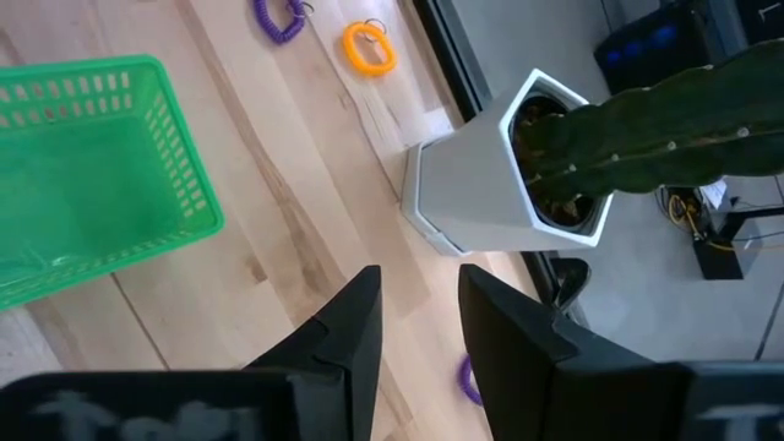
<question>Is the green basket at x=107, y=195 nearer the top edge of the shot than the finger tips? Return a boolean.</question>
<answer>True.</answer>
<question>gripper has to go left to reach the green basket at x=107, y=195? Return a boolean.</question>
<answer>True</answer>
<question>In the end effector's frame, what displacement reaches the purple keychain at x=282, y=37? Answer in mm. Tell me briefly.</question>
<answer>104mm left, 81mm up and 277mm forward in the gripper frame.</answer>
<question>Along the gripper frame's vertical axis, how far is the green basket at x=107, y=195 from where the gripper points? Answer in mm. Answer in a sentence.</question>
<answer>In gripper coordinates, the vertical correction needed to align with the green basket at x=107, y=195 is 22mm down.</answer>
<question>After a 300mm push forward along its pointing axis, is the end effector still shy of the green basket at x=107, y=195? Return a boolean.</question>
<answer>False</answer>
